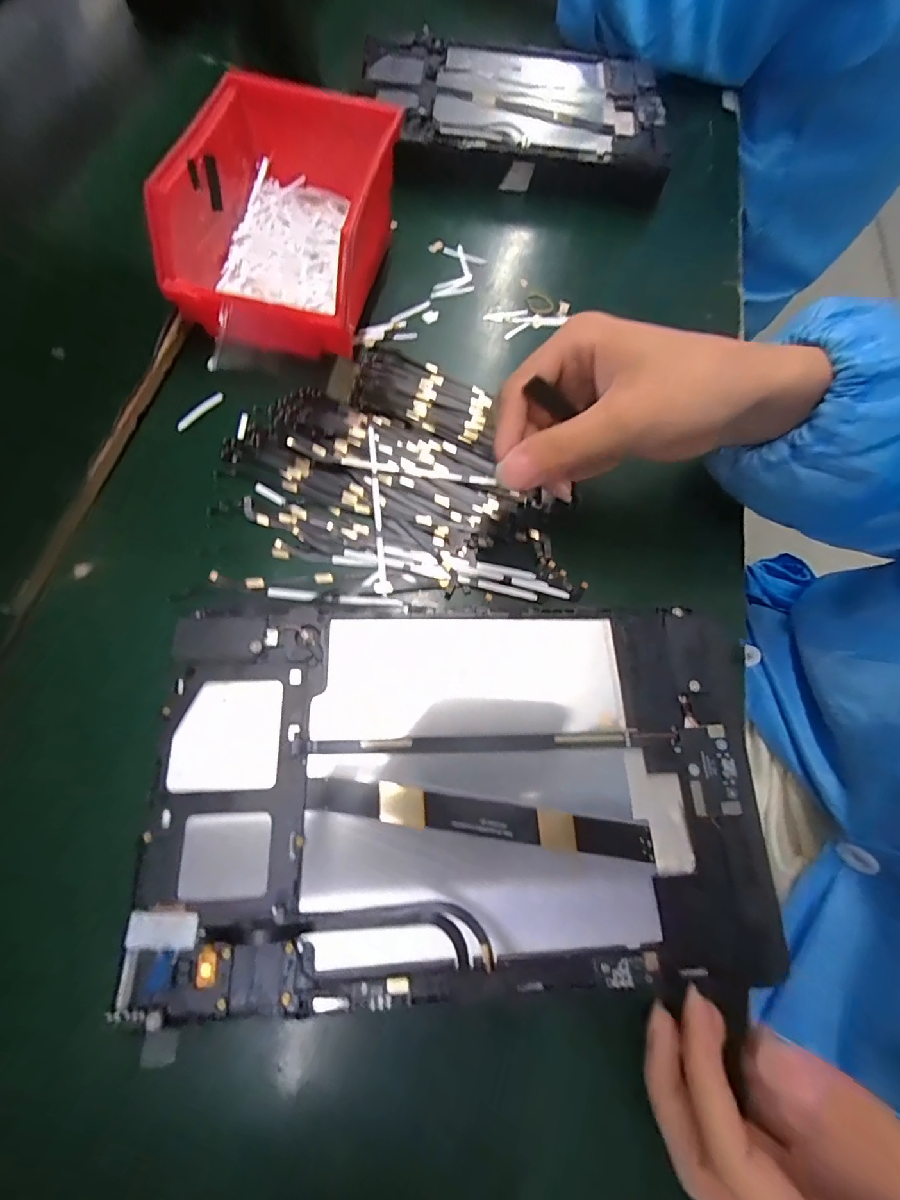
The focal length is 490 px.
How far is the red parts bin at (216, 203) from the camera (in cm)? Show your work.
Opposite edges: (261, 74), (263, 351)
True span ≈ 16.8 cm
Apparent span = √((263 − 261)² + (351 − 74)²) = 277 px
Depth = focal length × true span ÷ apparent span = 490 × 16.8 ÷ 277 = 29.7 cm
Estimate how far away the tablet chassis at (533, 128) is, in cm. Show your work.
Opposite edges: (361, 90), (665, 132)
True span ≈ 25.0 cm
Apparent span = √((665 − 361)² + (132 − 90)²) = 307 px
Depth = focal length × true span ÷ apparent span = 490 × 25.0 ÷ 307 = 39.9 cm
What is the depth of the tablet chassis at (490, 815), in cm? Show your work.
Opposite edges: (141, 836), (758, 811)
True span ≈ 25.6 cm
Apparent span = √((758 − 141)² + (836 − 811)²) = 618 px
Depth = focal length × true span ÷ apparent span = 490 × 25.6 ÷ 618 = 20.3 cm
